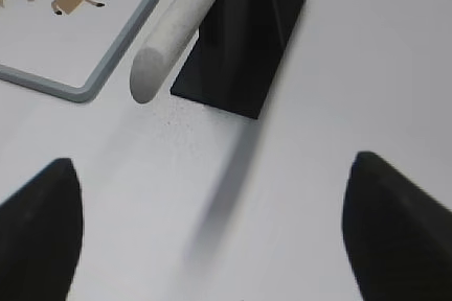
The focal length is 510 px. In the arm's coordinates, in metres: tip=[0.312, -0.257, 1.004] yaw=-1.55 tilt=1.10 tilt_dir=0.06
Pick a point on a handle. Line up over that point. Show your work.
Handle: at (181, 30)
Spot straight below the gripper: below the image
Gap right in the image: about -0.023 m
Gap up in the image: about 0.141 m
Image right, in the arm's axes = (cos(yaw), sin(yaw)) = (cos(-1.55), sin(-1.55)) = (0.021, -1.000)
Image up, in the arm's axes = (-sin(yaw), cos(yaw)) = (1.000, 0.021)
Move = gap right * image right + gap up * image up = -0.023 * (0.021, -1.000) + 0.141 * (1.000, 0.021) = (0.141, 0.026) m
Target = tip + move = (0.312, -0.257) + (0.141, 0.026) = (0.453, -0.231) m
Length of the move = sqrt(0.141^2 + 0.026^2) = 0.143 m
Lined up to begin with (within 0.02 m)? 0.143 >= 0.02, so no
